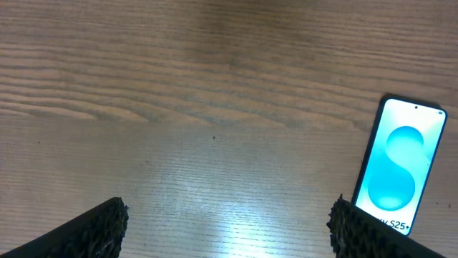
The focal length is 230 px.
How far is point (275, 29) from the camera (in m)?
0.261
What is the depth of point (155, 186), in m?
0.278
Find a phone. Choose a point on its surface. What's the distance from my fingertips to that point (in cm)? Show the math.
Where the fingertips would meet: at (228, 211), depth ≈ 9.5 cm
Phone: at (409, 124), depth ≈ 26.5 cm
Ahead = object depth - fingertip depth = 26.5 - 9.5 = 17.0 cm
Right of the fingertips ≈ 20.7 cm
Down from the fingertips ≈ -4.0 cm
Straight-line distance = √(ahead² + right² + down²) = √(17.0² + 20.7² + (-4.0)²) = 27.1 cm
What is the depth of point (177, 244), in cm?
28.5
